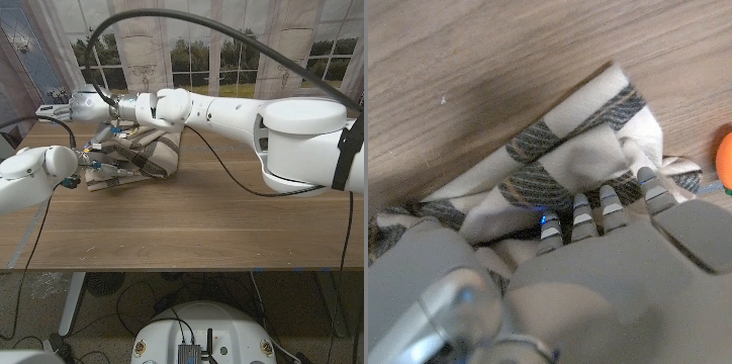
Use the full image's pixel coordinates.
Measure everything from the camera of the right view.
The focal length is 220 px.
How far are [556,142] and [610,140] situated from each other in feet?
0.137

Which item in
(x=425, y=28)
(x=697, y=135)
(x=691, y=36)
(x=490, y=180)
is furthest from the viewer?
(x=697, y=135)

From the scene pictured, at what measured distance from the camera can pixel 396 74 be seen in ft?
0.460

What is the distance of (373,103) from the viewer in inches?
5.98

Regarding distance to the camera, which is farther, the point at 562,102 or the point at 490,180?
the point at 490,180

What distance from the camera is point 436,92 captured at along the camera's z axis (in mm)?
151

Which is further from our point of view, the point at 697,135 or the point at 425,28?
the point at 697,135

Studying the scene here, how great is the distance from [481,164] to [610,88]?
11.5cm

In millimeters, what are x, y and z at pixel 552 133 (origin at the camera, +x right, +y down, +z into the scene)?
(2, -32, 164)

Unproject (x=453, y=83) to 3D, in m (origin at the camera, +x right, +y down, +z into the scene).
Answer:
(-0.062, -0.059, 0.148)

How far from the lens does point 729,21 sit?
0.141 metres

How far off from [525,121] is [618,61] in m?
0.075

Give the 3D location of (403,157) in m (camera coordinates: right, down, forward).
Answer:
(-0.121, -0.019, 0.187)

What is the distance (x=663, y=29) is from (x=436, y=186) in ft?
0.674

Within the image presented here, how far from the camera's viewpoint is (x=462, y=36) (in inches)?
5.10

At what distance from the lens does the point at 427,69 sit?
0.140 metres

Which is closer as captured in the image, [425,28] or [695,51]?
[425,28]

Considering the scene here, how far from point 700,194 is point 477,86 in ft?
0.973

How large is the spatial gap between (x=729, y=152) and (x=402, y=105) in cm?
27.1

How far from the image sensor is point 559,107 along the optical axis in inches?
6.35

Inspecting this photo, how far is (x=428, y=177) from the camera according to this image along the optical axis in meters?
0.204

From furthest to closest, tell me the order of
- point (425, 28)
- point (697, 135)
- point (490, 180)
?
point (697, 135)
point (490, 180)
point (425, 28)

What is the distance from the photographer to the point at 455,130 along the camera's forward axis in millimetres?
175
